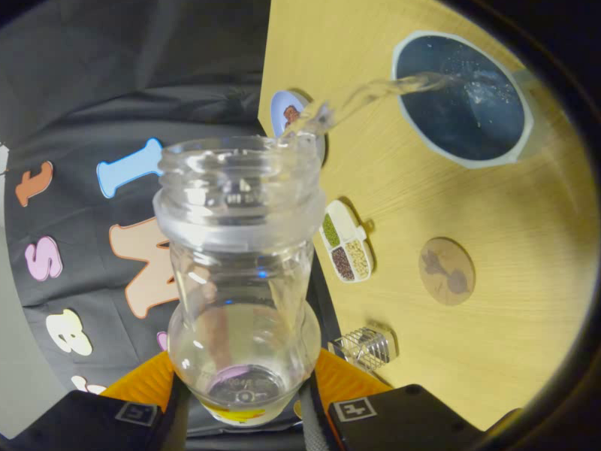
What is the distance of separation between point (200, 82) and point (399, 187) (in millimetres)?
941

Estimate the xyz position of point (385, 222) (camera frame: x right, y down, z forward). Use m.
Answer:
(0.123, -0.006, 0.340)

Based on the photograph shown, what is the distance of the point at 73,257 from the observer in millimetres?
630

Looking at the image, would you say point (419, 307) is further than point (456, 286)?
Yes

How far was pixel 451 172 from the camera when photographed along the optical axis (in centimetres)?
20.5

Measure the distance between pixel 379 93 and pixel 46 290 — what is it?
1261 mm

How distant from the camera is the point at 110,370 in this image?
1.897 feet

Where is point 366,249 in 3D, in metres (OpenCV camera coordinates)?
(0.106, 0.040, 0.380)

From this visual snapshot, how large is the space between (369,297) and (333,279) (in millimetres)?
143

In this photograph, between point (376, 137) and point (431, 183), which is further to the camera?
point (376, 137)

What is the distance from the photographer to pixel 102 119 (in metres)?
0.711

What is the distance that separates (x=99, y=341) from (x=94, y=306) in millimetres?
171

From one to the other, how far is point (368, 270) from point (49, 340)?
1.256 meters

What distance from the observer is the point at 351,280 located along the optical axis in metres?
0.436

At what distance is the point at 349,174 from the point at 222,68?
0.868 metres

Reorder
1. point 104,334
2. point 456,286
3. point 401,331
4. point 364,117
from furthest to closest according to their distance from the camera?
point 104,334 → point 401,331 → point 364,117 → point 456,286

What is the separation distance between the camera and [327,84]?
0.315m

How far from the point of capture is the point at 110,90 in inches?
26.21

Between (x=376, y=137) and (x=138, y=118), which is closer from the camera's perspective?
(x=376, y=137)

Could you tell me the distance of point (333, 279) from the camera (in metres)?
0.566

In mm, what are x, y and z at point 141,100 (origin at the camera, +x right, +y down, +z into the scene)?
(-616, -638, 750)

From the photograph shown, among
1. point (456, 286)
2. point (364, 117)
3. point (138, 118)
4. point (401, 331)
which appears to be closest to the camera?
point (456, 286)

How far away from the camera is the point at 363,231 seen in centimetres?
37.3
